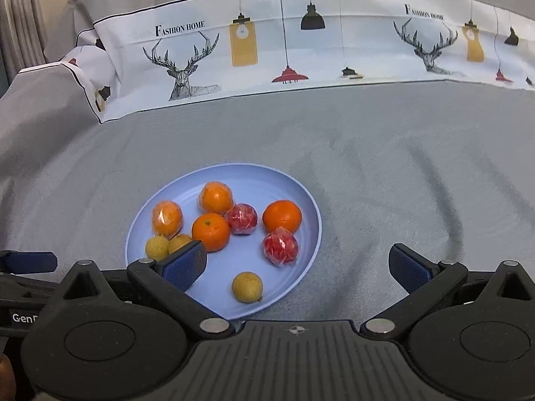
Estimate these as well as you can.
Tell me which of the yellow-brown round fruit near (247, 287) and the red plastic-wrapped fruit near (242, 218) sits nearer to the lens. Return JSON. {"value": "yellow-brown round fruit"}
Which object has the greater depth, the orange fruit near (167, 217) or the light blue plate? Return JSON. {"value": "light blue plate"}
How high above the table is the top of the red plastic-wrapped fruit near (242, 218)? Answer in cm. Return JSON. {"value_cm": 2.5}
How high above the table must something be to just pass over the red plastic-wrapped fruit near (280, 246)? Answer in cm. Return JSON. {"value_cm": 2.4}
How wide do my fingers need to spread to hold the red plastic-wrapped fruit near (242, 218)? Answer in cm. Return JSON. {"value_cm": 3.0}
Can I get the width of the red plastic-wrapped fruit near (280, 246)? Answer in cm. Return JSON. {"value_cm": 3.4}
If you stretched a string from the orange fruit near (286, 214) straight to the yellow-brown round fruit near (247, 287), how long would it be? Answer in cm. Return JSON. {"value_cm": 8.4}
